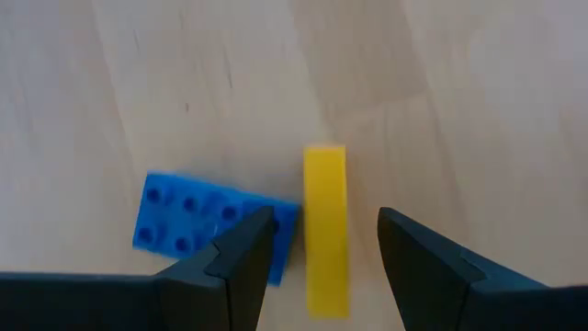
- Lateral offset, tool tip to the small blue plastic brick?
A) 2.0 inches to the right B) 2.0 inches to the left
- B) 2.0 inches to the left
